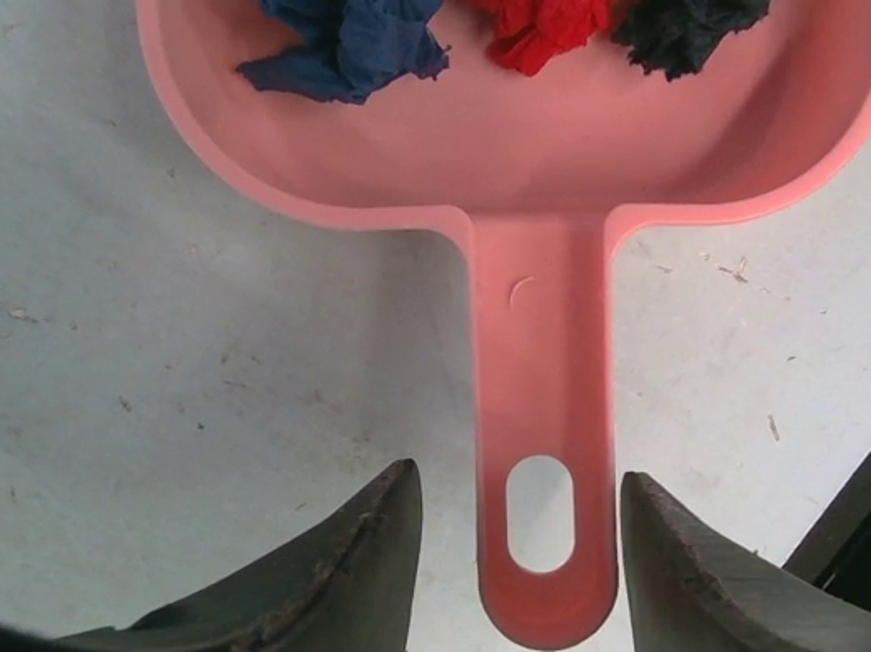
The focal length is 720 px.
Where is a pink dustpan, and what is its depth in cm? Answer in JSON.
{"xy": [533, 165], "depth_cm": 15.9}
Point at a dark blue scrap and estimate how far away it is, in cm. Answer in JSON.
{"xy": [371, 45], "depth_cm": 14.0}
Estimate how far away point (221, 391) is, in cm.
16.7
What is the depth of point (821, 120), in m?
0.14
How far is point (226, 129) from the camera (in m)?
0.14
